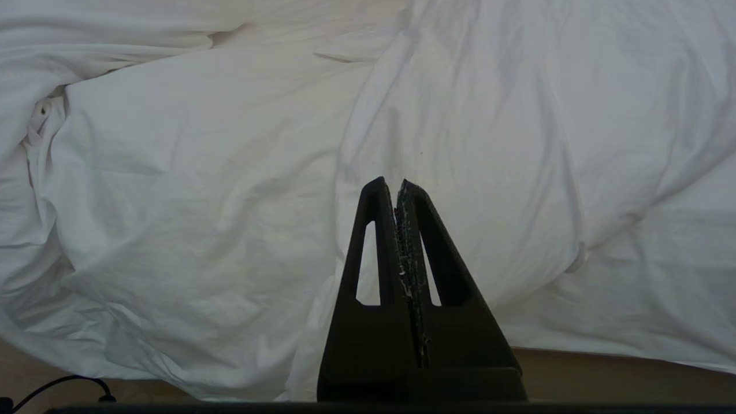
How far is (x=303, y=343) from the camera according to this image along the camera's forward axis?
0.370m

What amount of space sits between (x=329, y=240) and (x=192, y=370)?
24.2cm

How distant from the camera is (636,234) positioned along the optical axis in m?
0.395

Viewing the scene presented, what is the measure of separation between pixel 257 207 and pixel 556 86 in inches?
13.06

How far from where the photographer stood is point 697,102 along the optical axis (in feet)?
1.172

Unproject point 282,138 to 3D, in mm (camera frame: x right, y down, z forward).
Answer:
(-97, -77, 419)

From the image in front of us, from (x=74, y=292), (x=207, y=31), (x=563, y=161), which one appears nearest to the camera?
(x=563, y=161)

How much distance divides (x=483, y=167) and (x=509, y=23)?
20.3 cm

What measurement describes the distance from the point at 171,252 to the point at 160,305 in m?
0.062

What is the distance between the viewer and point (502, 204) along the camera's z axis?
341 mm

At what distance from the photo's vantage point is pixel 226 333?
41.5cm

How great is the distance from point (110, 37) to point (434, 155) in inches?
18.12

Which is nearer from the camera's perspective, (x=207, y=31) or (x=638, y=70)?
(x=638, y=70)

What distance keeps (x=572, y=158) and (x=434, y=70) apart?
171 millimetres

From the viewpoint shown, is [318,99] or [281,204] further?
[318,99]

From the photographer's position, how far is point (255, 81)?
0.478 metres

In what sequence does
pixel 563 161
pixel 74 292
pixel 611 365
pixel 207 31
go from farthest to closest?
pixel 207 31 > pixel 611 365 > pixel 74 292 > pixel 563 161

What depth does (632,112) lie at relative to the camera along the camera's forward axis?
0.353 meters

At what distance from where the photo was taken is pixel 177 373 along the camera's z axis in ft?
1.495

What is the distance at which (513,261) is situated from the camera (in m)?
0.346

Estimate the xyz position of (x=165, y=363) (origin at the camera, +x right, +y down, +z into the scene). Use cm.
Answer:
(-25.0, 19.3, 45.5)

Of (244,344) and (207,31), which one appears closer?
(244,344)

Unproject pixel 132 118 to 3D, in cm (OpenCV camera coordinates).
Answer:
(-27.3, -10.3, 42.9)
